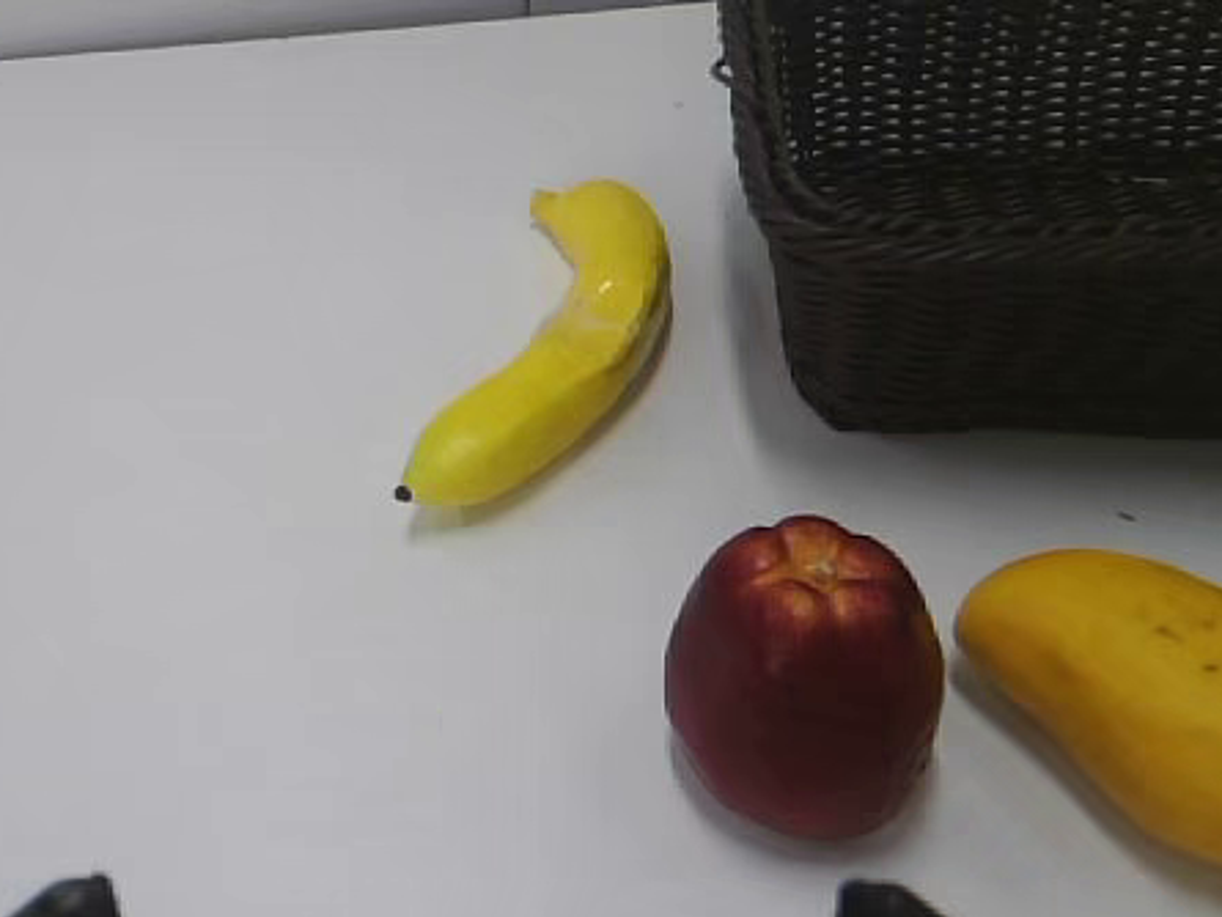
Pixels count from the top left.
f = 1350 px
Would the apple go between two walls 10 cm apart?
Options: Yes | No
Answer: Yes
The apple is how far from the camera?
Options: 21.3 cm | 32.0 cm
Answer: 32.0 cm
